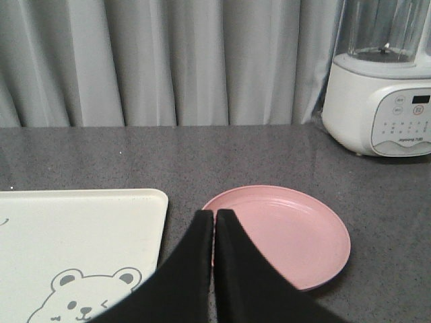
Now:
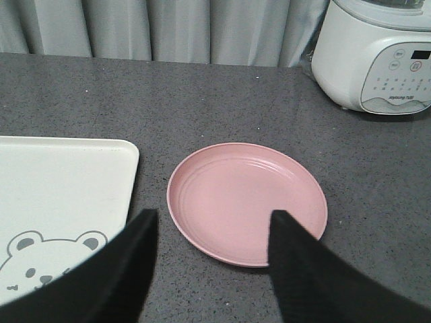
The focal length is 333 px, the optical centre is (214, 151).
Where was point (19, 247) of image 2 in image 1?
[61, 283]
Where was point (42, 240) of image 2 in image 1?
[82, 276]
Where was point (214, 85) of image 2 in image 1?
[234, 142]
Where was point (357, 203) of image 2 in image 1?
[381, 236]
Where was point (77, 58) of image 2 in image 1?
[112, 127]
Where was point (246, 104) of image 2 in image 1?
[264, 156]
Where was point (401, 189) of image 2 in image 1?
[423, 222]
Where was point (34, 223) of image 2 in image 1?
[75, 262]
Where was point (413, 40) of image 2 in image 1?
[411, 86]
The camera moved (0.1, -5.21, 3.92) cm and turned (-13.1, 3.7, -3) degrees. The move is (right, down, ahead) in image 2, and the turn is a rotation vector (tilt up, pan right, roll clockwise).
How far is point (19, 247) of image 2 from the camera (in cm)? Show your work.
Match in image 1: (61, 283)
Lens distortion: small
With the camera's turn undone = (61, 283) rotated by (13.1, -3.7, 3) degrees = (39, 195)
Parallax in y = 195 - 247 = -52 px
Pixels from centre = 195 - 151 = 44 px
Depth = (focal length * move down - pixels from centre * move ahead) / parallax = (333 * (-5.21) - 44 * 3.92) / (-52) = (-1734.93 - 172.48) / (-52) = -1907.41 / (-52) = 36.7 cm
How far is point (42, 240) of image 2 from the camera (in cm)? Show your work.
Match in image 1: (82, 276)
Lens distortion: small
With the camera's turn undone = (82, 276) rotated by (13.1, -3.7, 3) degrees = (60, 190)
Parallax in y = 190 - 240 = -50 px
Pixels from centre = 190 - 151 = 39 px
Depth = (focal length * move down - pixels from centre * move ahead) / parallax = (333 * (-5.21) - 39 * 3.92) / (-50) = (-1734.93 - 152.88) / (-50) = -1887.81 / (-50) = 37.8 cm
